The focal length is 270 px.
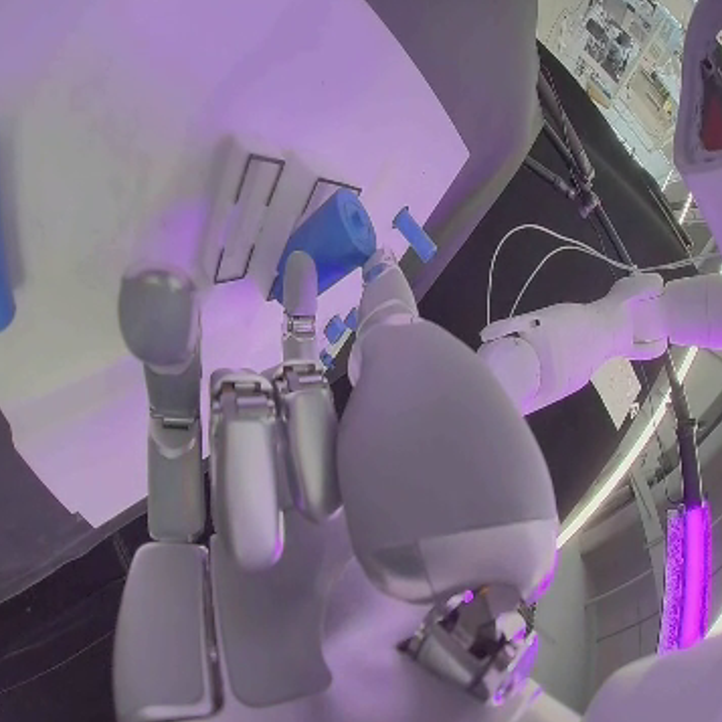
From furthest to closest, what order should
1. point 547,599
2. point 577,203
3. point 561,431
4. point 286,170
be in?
point 547,599, point 561,431, point 577,203, point 286,170

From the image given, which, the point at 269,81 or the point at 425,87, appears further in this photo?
the point at 425,87

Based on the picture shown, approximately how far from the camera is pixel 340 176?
0.488 ft

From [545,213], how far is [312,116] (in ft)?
2.375

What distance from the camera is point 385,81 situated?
117mm

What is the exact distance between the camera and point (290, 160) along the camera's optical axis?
0.369 feet

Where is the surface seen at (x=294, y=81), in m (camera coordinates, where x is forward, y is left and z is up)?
(0.085, 0.027, 0.091)

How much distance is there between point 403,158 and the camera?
7.24 inches

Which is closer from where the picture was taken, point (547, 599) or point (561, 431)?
point (561, 431)

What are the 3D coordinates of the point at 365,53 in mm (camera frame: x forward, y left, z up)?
(95, -3, 115)

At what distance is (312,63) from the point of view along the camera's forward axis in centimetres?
8.3

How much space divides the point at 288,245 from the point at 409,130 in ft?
0.372

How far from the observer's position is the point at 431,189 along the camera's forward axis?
0.262 metres

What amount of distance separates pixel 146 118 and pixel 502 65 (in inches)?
11.55

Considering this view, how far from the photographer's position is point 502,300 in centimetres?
69.8

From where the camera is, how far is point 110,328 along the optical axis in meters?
0.094

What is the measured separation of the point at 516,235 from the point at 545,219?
87 mm

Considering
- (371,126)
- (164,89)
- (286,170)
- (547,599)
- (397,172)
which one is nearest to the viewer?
(164,89)

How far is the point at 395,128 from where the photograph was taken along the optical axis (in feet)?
0.497

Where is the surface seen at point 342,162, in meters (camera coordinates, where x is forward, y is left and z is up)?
(0.141, 0.010, 0.093)

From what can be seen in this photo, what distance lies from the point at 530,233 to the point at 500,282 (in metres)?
0.137

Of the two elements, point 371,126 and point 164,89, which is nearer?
point 164,89

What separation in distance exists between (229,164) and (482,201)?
0.548m
